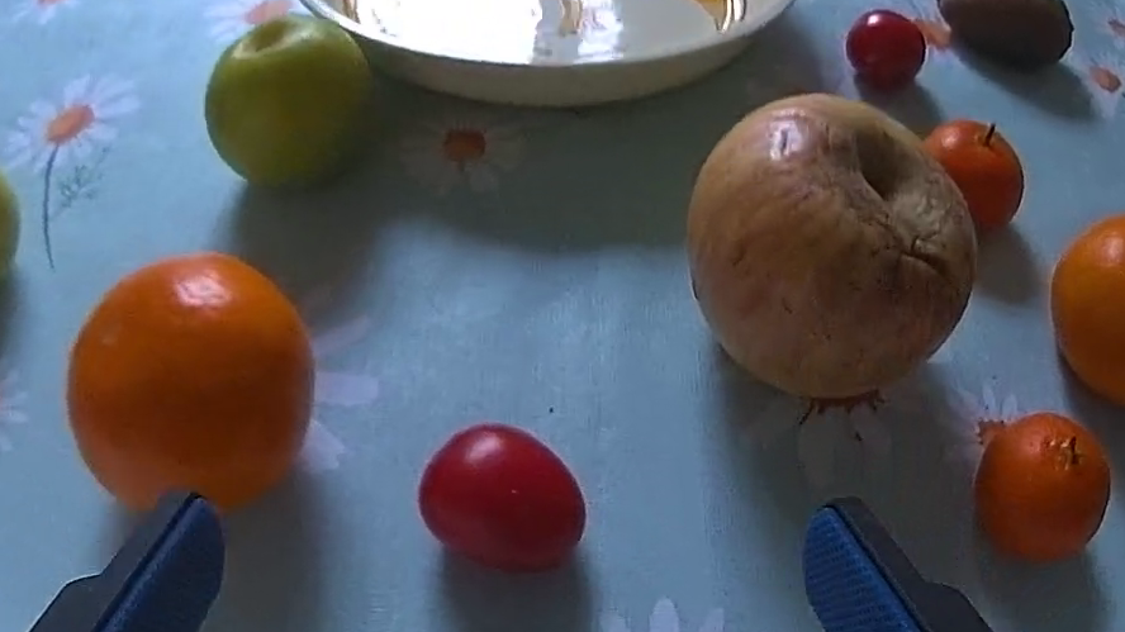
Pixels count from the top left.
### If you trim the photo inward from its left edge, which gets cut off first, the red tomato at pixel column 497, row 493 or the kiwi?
the red tomato

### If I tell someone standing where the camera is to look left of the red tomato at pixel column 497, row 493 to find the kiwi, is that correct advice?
no

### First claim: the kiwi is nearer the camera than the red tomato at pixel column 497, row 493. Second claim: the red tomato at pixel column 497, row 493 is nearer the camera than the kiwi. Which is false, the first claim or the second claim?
the first claim

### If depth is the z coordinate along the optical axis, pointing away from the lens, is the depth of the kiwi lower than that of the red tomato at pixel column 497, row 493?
no

